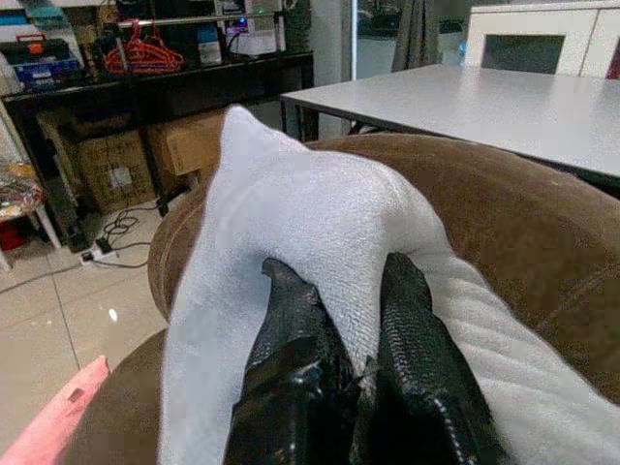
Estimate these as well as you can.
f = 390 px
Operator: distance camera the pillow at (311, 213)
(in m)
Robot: As far as I can tell, the pillow at (311, 213) is 0.081 m from the camera.
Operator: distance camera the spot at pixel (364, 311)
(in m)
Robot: As far as I can tell, the spot at pixel (364, 311) is 0.065 m from the camera.
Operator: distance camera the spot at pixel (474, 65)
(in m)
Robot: As far as I can tell, the spot at pixel (474, 65) is 1.275 m from the camera.
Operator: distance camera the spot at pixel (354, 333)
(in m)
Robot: As far as I can tell, the spot at pixel (354, 333) is 0.063 m from the camera.
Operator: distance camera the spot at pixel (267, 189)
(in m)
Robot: As far as I can tell, the spot at pixel (267, 189) is 0.099 m from the camera.
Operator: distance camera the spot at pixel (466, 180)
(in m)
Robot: As far as I can tell, the spot at pixel (466, 180) is 0.562 m from the camera.
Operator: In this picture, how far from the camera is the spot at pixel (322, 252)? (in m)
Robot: The depth at the spot at pixel (322, 252) is 0.073 m.
